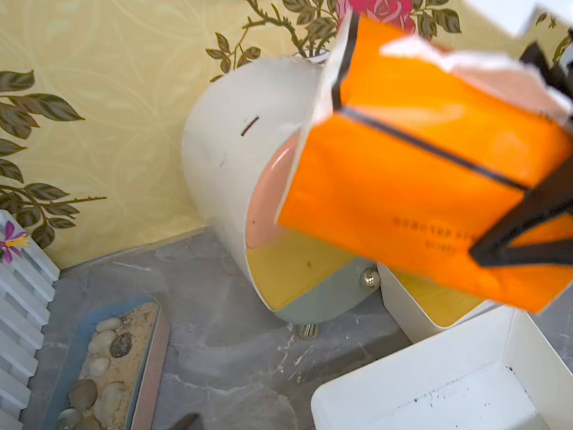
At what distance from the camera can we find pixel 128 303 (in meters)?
0.541

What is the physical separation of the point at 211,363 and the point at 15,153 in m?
0.344

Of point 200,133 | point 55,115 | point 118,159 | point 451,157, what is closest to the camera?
point 451,157

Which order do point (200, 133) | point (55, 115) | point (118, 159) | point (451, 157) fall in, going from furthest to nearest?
1. point (118, 159)
2. point (55, 115)
3. point (200, 133)
4. point (451, 157)

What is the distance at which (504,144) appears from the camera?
0.504 feet

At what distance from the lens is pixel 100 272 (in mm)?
659

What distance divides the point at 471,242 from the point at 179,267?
20.00 inches

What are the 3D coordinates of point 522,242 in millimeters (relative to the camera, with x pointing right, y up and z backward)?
(115, -13, -172)

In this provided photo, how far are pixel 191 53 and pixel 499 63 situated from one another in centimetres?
46.9

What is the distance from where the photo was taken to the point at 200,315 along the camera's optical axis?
55.6 cm

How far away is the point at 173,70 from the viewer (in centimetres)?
56.5

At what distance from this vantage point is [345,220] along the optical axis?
19.2 cm

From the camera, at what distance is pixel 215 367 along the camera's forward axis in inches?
19.40

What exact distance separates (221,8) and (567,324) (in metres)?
0.557

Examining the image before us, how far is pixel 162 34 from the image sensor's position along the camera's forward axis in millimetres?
540

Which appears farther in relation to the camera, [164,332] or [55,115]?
[55,115]

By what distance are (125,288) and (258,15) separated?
39.1 cm

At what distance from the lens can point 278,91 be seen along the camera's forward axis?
15.44 inches

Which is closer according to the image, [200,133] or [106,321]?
[200,133]

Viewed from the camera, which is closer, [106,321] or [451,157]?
[451,157]

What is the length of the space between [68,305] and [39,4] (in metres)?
0.345

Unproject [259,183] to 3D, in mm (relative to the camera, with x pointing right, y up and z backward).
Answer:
(-18, 24, -336)

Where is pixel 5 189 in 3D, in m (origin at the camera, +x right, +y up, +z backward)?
(-0.337, 0.030, -0.614)
